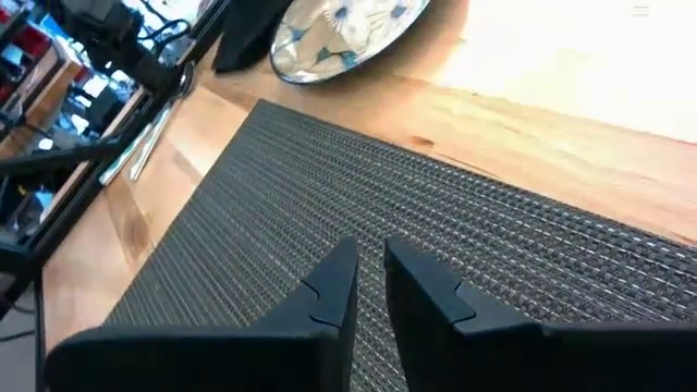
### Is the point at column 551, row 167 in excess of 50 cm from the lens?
No.

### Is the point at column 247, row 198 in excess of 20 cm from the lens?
Yes.

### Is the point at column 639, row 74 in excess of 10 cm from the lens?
Yes.

